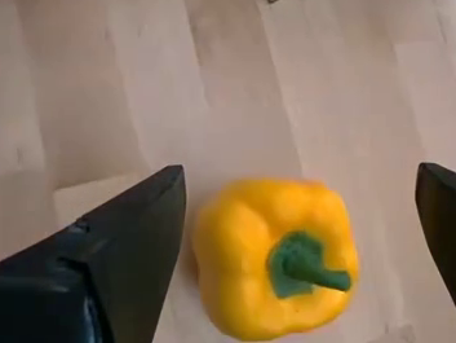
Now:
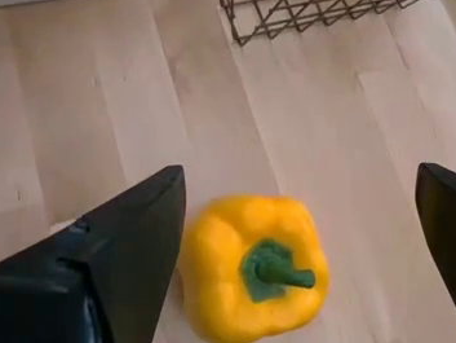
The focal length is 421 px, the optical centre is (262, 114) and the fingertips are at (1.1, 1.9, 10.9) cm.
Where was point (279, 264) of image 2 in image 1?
[309, 259]
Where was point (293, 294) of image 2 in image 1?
[321, 292]
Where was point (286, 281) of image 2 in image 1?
[315, 280]
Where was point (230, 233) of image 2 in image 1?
[257, 223]
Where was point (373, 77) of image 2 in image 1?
[410, 48]
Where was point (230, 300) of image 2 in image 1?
[254, 297]
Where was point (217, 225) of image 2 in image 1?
[243, 214]
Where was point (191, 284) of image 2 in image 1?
[210, 274]
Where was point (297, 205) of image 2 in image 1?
[331, 194]
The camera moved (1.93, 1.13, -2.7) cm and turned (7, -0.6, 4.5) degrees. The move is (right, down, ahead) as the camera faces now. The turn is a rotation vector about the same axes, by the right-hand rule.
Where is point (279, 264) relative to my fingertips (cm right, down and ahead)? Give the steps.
Same point in image 1: (309, 259)
Lens distortion: small
With the camera's turn undone = (309, 259) rotated by (-7, 0.6, -4.5) degrees = (330, 315)
Disparity in x = 330 - 279 = 51 px
Pixels from centre = 330 - 262 = 68 px
Depth = (focal length * move right - pixels from centre * move ahead) / disparity = (421 * 1.93 - 68 * (-2.7)) / 51 = (812.53 - (-183.6)) / 51 = 996.13 / 51 = 19.5 cm
Right of the camera = (x - centre x) * depth / focal length = (279 - 262) * 19.5 / 421 = 0.8 cm
Down from the camera = (y - centre y) * depth / focal length = (264 - 114) * 19.5 / 421 = 6.9 cm
Offset = (right, down, depth) - fingertips = (0.8, 6.9, 19.5) - (1.1, 1.9, 10.9) = (-0.3, 5.0, 8.6) cm
Between the fingers? no
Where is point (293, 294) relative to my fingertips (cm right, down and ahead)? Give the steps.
Same point in image 1: (321, 292)
Lens distortion: small
With the camera's turn undone = (321, 292) rotated by (-7, 0.6, -4.5) degrees = (346, 351)
Disparity in y = 351 - 294 = 57 px
Pixels from centre = 351 - 114 = 237 px
Depth = (focal length * move down - pixels from centre * move ahead) / disparity = (421 * 1.13 - 237 * (-2.7)) / 57 = (475.73 - (-639.9)) / 57 = 1115.63 / 57 = 19.6 cm
Right of the camera = (x - centre x) * depth / focal length = (293 - 262) * 19.6 / 421 = 1.4 cm
Down from the camera = (y - centre y) * depth / focal length = (294 - 114) * 19.6 / 421 = 8.4 cm
Offset = (right, down, depth) - fingertips = (1.4, 8.4, 19.6) - (1.1, 1.9, 10.9) = (0.3, 6.5, 8.7) cm
Between the fingers? no
